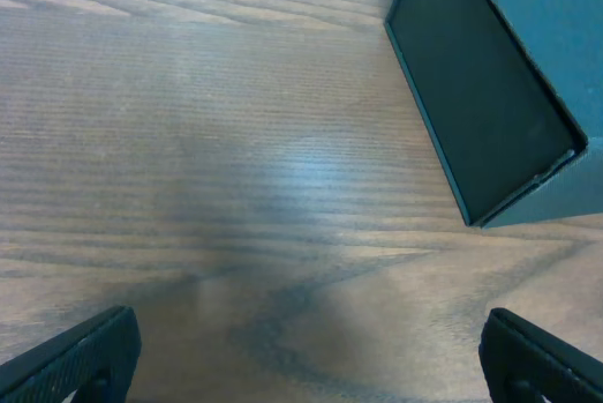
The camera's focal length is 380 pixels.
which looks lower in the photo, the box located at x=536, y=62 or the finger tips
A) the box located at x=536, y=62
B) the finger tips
B)
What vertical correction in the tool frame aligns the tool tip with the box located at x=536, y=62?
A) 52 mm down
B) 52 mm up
B)
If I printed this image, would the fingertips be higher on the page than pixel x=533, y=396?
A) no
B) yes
B)
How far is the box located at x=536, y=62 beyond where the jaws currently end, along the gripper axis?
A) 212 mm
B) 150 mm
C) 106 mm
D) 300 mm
C)
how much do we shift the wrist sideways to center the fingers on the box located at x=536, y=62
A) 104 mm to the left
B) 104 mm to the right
B)
